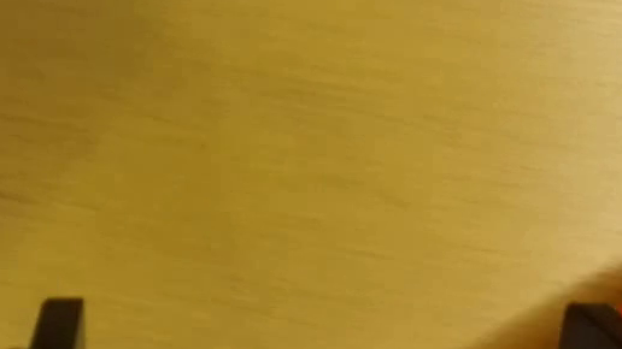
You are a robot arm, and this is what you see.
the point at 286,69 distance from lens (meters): 0.355
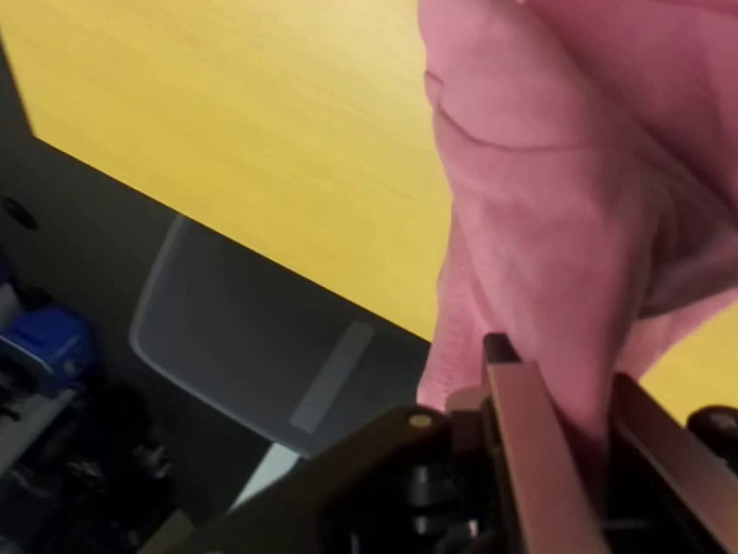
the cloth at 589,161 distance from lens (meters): 0.130
